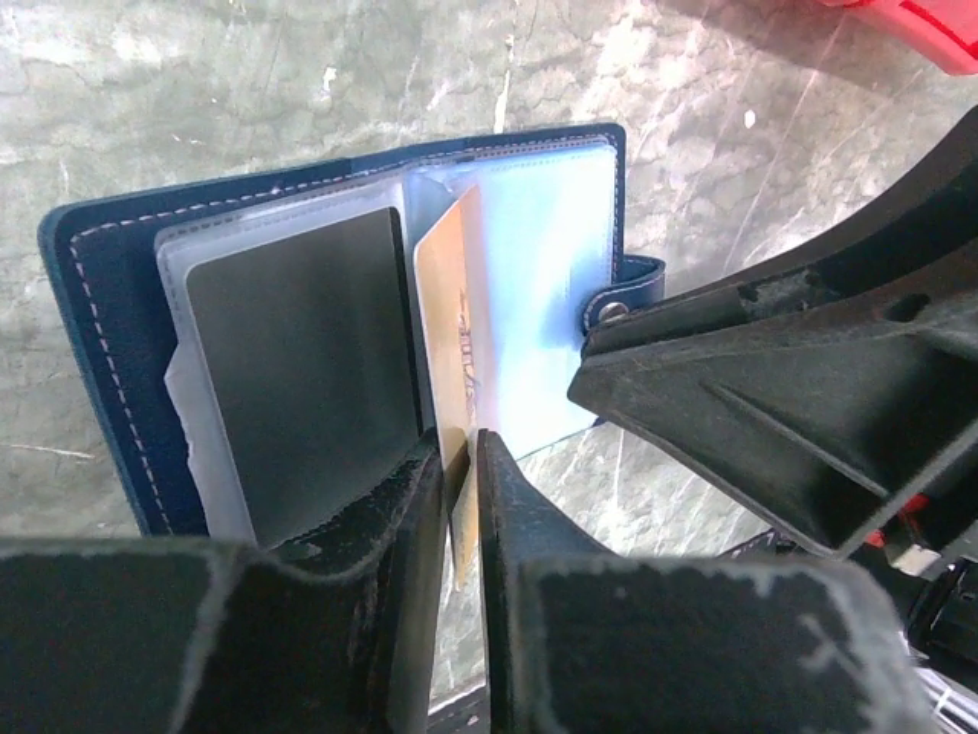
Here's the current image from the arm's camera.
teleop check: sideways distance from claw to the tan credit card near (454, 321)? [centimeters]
left by 0.9

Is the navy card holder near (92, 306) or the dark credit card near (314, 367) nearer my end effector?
dark credit card

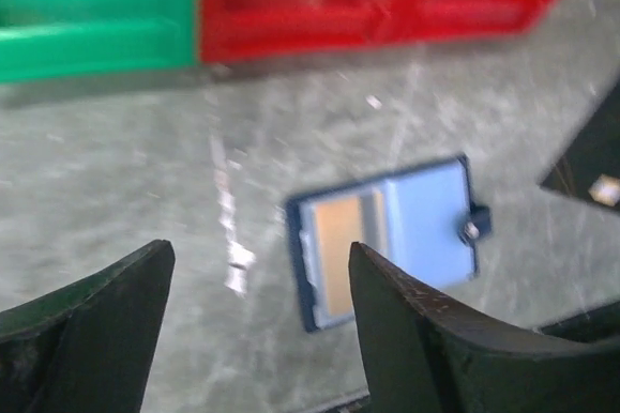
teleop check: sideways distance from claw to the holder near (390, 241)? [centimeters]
right by 8.4

